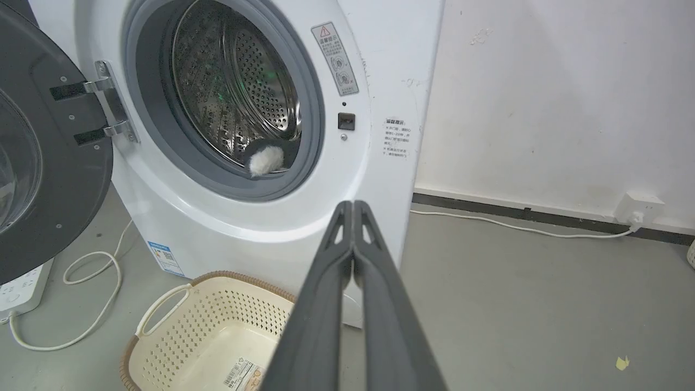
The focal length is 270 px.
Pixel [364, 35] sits 27.4 cm from the camera.
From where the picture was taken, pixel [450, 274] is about 73.2 cm away.
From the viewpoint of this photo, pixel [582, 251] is 78.9 cm away.
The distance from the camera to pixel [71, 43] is 38.7 cm.
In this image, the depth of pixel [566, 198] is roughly 82.5 cm.
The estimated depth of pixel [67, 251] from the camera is 80.5 cm.
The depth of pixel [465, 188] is 91.4 cm.
